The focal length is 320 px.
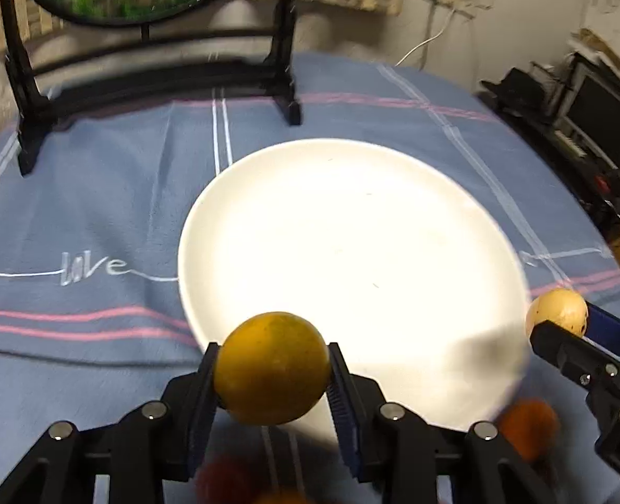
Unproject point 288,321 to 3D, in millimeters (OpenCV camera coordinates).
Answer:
(-7, 22, 102)

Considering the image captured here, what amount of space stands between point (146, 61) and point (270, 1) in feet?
1.416

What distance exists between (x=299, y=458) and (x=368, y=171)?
24.0 cm

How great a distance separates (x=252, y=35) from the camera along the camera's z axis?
1.077 feet

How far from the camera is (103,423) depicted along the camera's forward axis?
13.4 centimetres

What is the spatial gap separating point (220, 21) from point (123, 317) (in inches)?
38.50

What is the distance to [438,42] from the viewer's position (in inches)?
37.58

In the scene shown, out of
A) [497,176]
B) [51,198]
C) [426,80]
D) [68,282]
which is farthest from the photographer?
[426,80]

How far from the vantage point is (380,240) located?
0.254 metres

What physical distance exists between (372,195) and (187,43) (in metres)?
0.280

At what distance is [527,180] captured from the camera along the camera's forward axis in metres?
0.374

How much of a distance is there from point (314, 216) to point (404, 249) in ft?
0.253

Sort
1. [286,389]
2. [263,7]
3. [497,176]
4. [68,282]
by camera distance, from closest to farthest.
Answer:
[286,389] < [68,282] < [497,176] < [263,7]

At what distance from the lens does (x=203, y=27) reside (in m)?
0.773

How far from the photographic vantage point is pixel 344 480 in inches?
5.53

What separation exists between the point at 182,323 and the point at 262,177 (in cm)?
13.3

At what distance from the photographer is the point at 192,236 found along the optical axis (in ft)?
0.637

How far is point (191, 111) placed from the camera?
0.358 m

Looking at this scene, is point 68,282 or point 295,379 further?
point 68,282

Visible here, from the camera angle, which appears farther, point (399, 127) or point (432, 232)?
point (399, 127)

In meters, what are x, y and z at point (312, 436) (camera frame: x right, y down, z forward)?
(0.003, 0.084, 0.130)

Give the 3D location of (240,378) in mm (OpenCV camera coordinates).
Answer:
(-20, 38, 89)

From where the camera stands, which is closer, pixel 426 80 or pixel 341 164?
pixel 341 164
